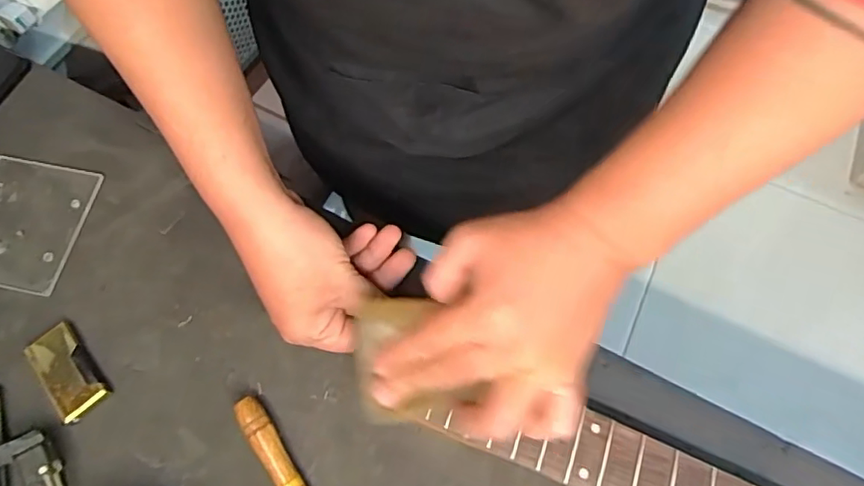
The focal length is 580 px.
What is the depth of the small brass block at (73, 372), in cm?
43.3
